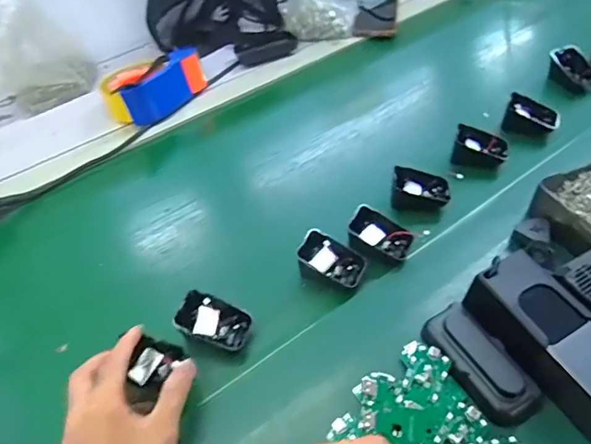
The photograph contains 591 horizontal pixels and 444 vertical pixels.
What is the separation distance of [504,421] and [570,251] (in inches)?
8.48

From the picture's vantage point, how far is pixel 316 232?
0.51 metres

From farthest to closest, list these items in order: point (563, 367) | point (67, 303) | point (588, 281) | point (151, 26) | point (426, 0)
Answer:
1. point (426, 0)
2. point (151, 26)
3. point (67, 303)
4. point (588, 281)
5. point (563, 367)

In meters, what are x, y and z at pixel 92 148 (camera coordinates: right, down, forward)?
(-0.306, -0.110, 0.731)

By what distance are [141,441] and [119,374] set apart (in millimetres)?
55

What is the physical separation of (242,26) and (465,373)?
0.78m

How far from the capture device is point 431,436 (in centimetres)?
39.0

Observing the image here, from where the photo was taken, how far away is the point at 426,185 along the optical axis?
59.0 cm

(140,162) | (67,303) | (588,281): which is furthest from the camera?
(140,162)

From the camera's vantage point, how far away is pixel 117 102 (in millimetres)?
710

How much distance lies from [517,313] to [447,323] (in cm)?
6.2

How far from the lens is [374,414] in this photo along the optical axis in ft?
1.33

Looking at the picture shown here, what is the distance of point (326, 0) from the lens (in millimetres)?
846

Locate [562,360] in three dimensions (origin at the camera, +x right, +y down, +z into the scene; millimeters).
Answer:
(214, 111, 392)

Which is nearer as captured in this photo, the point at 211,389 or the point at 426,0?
the point at 211,389

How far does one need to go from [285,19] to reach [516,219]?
576 millimetres

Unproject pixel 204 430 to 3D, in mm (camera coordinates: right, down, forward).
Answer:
(-79, 181, 422)

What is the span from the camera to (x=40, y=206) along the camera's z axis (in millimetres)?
674

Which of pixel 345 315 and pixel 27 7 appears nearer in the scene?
pixel 345 315

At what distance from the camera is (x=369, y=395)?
414 millimetres

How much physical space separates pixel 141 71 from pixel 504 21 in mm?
720

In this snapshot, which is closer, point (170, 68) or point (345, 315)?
point (345, 315)

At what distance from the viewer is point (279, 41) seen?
0.85 m
